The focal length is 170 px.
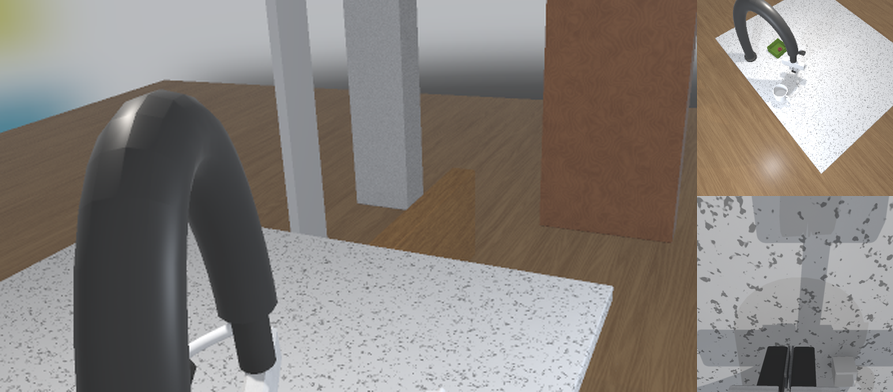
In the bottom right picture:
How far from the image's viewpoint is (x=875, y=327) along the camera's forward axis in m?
0.148

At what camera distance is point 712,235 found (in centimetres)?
11.7

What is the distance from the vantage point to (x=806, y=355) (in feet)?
0.355

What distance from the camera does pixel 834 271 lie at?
125 mm

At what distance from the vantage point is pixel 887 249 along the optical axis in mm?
116

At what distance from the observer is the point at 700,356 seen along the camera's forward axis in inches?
6.80

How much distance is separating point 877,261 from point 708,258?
12.0 centimetres

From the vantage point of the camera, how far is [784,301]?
5.48 inches

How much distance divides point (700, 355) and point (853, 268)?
0.162 metres

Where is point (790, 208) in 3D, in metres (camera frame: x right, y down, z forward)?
(-0.003, -0.053, 0.107)

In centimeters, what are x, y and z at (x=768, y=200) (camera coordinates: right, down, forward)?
(-1.6, -5.7, 10.5)

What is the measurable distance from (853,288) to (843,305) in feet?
0.056

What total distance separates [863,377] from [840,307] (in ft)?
0.314

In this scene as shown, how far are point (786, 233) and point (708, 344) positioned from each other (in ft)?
0.409

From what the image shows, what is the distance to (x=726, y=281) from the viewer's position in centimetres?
13.3

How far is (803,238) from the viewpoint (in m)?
0.115

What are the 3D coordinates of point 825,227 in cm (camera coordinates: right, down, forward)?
(2.0, -4.3, 11.1)
